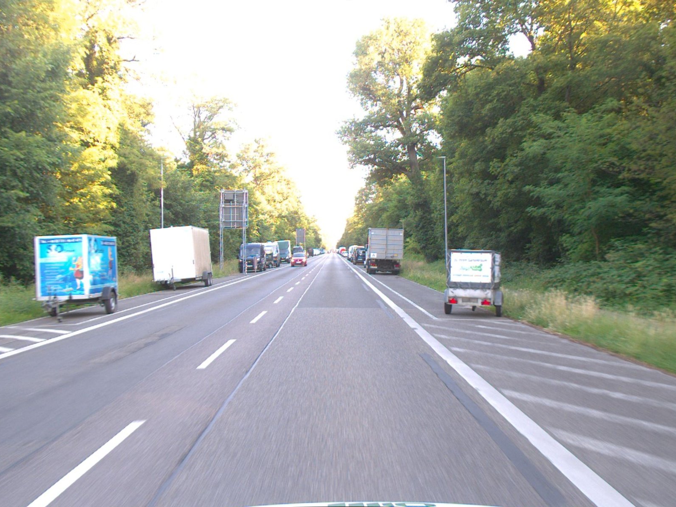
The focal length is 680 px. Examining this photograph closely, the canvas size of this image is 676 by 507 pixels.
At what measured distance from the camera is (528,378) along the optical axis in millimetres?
8591

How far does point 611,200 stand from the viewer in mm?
23429

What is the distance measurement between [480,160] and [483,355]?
2612 cm

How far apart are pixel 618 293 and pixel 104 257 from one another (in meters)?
15.6

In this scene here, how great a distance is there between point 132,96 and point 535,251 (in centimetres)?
2709

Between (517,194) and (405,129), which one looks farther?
(405,129)

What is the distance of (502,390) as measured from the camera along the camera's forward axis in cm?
796

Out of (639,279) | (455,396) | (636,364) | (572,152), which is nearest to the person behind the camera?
(455,396)

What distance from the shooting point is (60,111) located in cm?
2771

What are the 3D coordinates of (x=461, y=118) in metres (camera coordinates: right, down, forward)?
(6.43, -6.66, 35.35)

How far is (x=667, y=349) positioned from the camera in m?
10.1

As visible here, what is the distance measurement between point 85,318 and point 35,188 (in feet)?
47.7

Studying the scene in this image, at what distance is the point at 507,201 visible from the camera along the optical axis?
3433cm

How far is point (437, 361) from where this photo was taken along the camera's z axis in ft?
32.9

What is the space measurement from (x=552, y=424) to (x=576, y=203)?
2121cm

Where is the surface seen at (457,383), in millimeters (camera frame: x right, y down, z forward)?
(1455, 1503, 8281)

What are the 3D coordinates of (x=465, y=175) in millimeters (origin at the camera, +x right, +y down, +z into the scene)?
(7080, -4154, 37736)

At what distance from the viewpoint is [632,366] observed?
9.76 meters

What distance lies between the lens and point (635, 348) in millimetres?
10807

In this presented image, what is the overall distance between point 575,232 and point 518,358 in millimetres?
23243

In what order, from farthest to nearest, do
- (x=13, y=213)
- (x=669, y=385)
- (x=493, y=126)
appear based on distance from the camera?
(x=493, y=126) → (x=13, y=213) → (x=669, y=385)

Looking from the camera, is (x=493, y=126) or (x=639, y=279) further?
(x=493, y=126)

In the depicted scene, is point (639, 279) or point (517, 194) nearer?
point (639, 279)
